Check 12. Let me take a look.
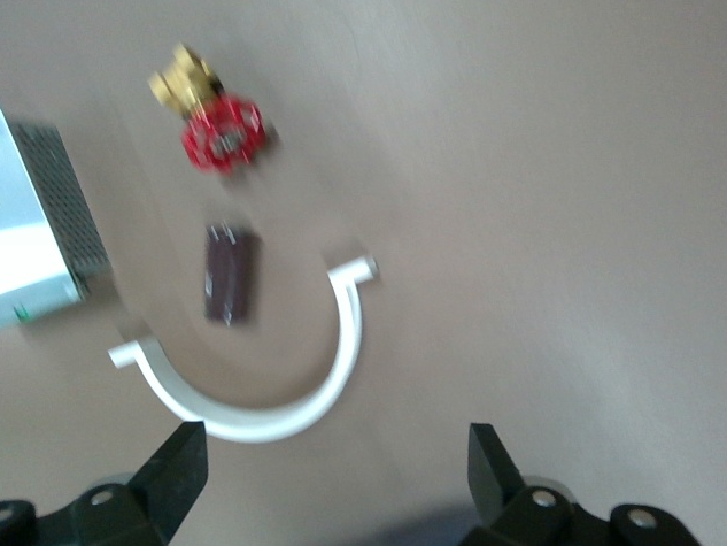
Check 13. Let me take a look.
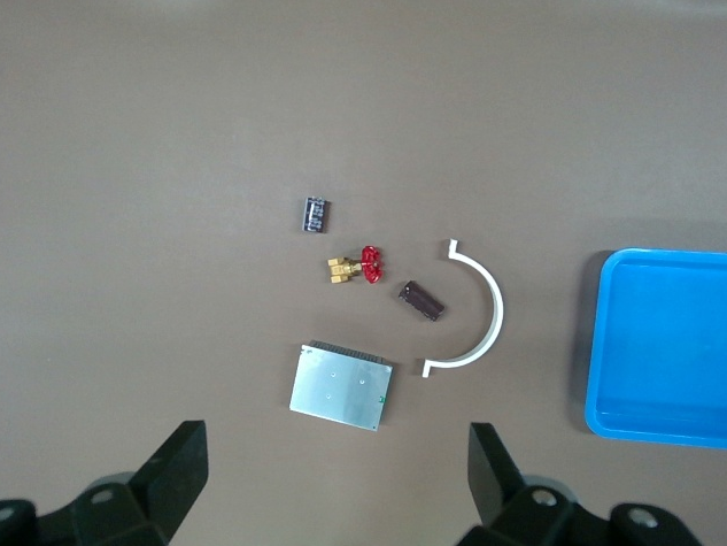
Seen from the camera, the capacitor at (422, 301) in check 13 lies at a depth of 61.9 cm.
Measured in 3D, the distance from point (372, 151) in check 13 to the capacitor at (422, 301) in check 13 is 22.2 cm.
